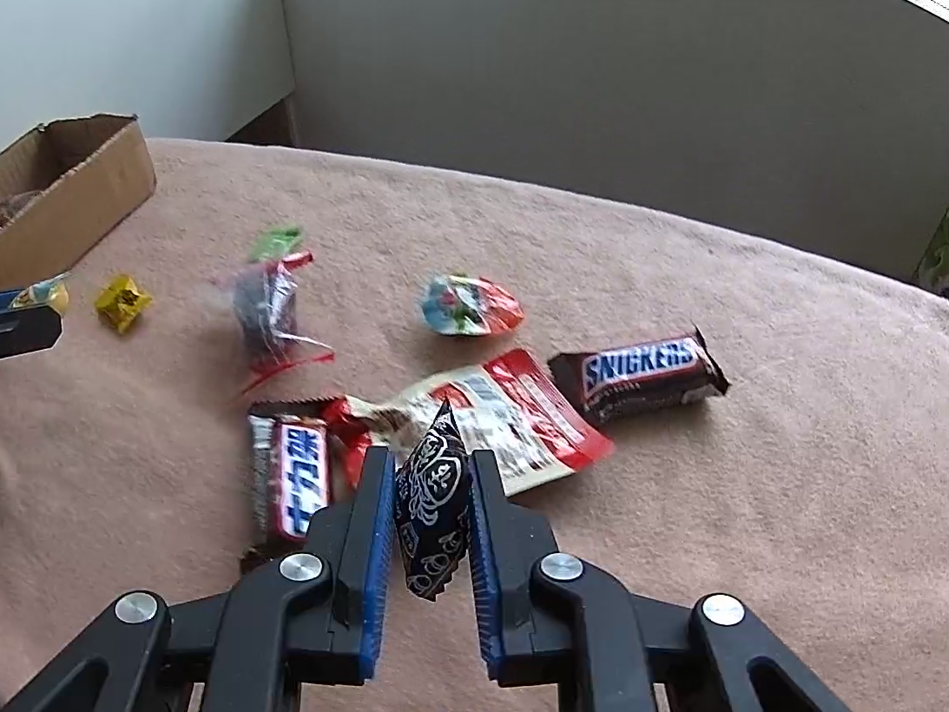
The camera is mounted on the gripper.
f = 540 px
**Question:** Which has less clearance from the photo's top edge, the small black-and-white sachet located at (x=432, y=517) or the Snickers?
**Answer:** the Snickers

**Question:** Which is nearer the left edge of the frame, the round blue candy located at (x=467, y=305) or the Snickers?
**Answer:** the round blue candy

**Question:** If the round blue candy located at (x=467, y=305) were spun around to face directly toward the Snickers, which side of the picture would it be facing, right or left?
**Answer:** right

